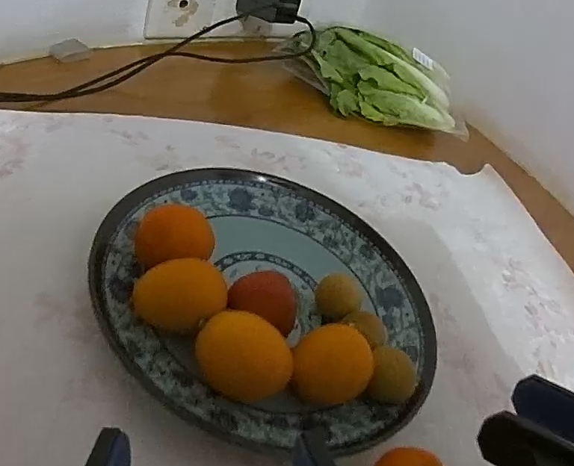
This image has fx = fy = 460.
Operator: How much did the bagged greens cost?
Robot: Can't tell from the photo.
Operator: in the picture how much farther away the spot at <158, 305> is than the spot at <134, 460>
Measure in m.
Robot: About 0.029 meters.
Operator: Find the depth of the blue patterned plate at pixel <406, 278>. Measure in m.
Robot: About 0.259 meters.
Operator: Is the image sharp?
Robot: No, it's a bit soft.
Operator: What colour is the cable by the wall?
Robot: The cable is black.
Operator: Relative to the camera, is the spot at <323, 227> nearer than the spot at <196, 366>?
Robot: Nope.
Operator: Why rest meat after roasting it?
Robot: Resting helps the meat keep more of its juices when it is cut.
